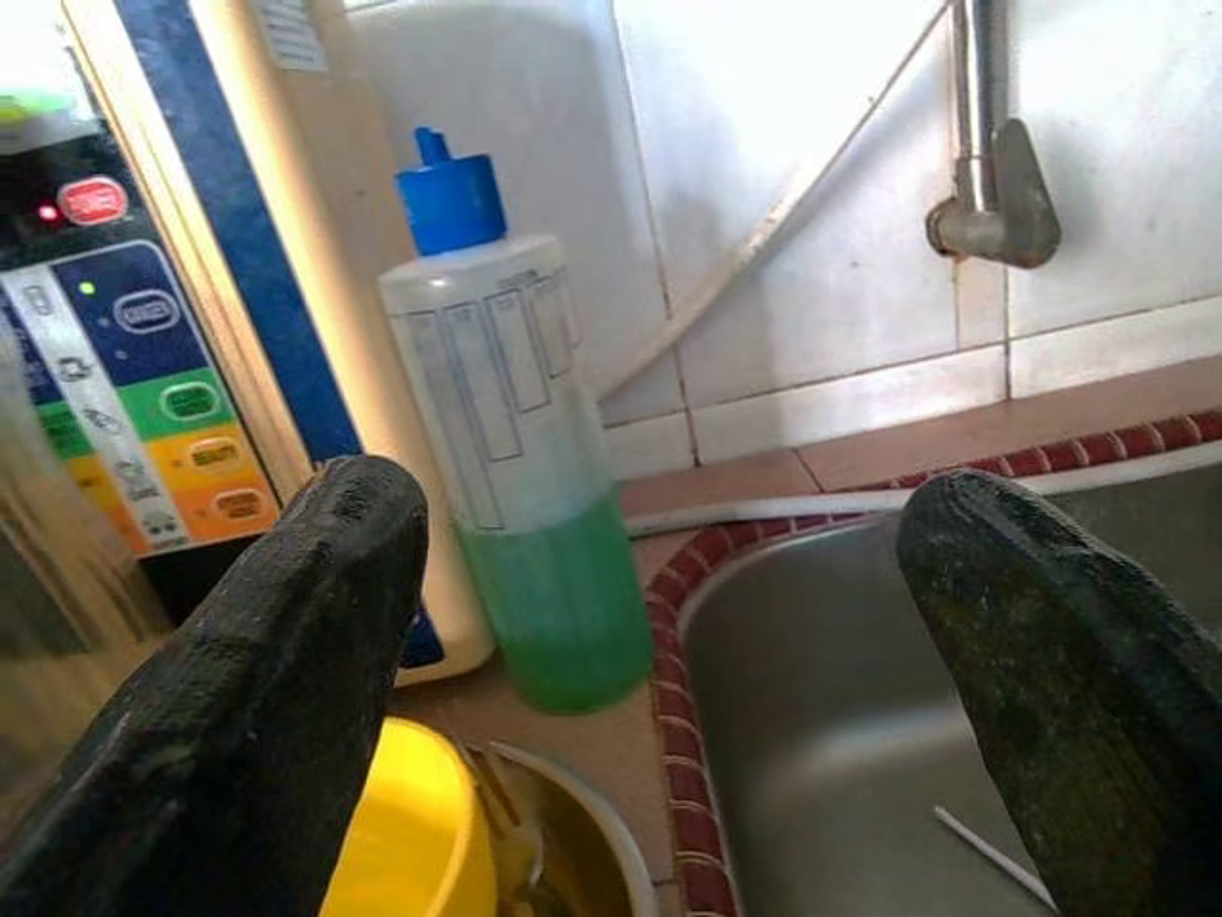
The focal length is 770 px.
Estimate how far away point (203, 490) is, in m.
0.259
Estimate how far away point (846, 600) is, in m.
0.405
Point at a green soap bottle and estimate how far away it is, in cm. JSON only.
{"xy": [527, 480], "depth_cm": 25.5}
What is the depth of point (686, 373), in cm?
45.0
